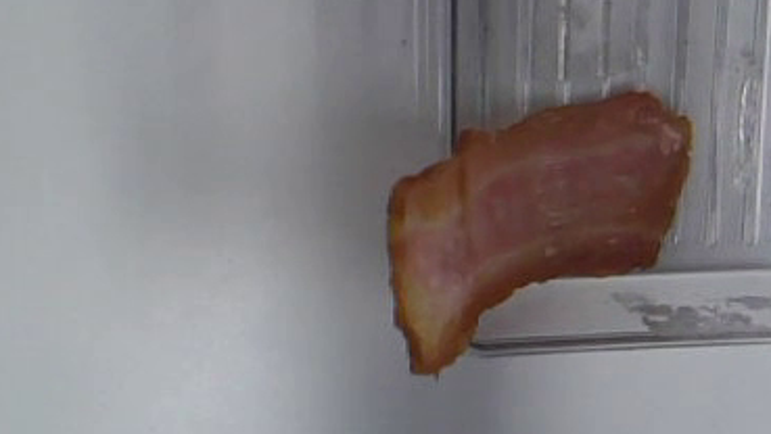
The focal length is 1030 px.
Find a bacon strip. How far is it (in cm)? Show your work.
Position in the image: (538, 211)
Edge pixels: (494, 129), (566, 278)
Size in the image = √((566 − 494)² + (278 − 129)²) = 165 px
Physical size ≈ 4.7 cm
Distance = focal length × physical size / size in the image = 1030 × 4.7 / 165 = 29.3 cm
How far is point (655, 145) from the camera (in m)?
0.280
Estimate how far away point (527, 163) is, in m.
0.270
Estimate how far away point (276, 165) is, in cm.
27.2
